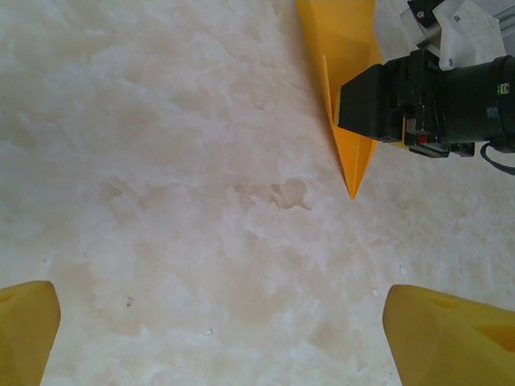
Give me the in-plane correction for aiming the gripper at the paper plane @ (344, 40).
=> 124 mm to the right and 33 mm up
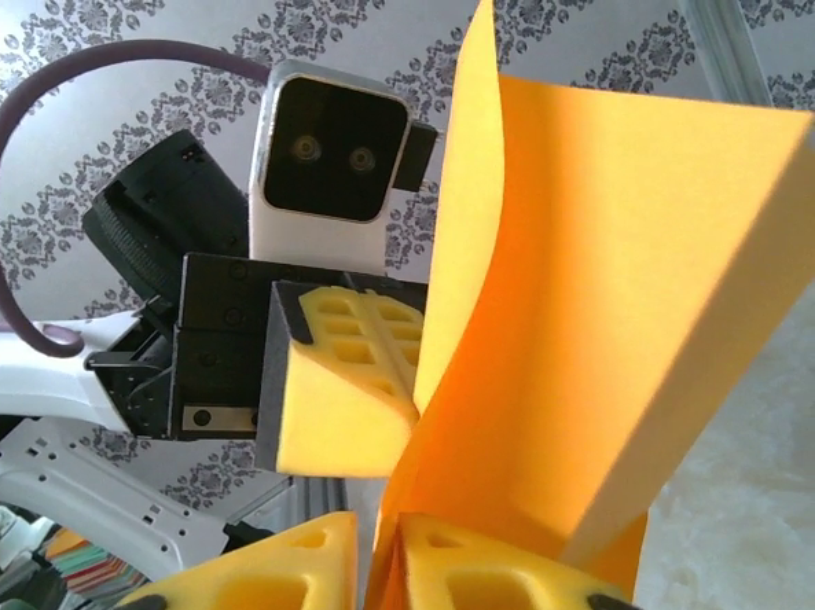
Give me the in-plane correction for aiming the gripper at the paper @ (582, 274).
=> 33 mm to the right and 43 mm up
